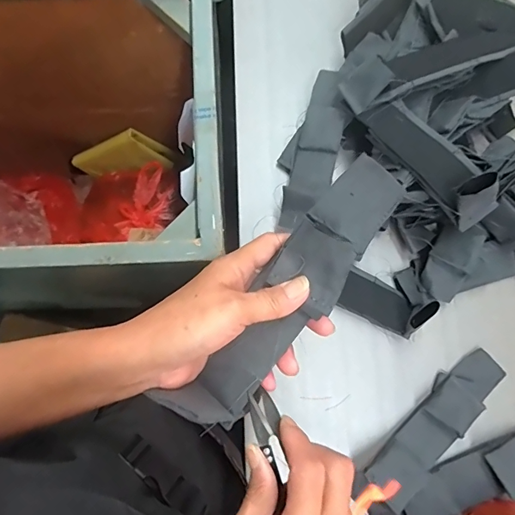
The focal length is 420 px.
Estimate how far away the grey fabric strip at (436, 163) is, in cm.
41.8
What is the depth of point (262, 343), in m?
0.254
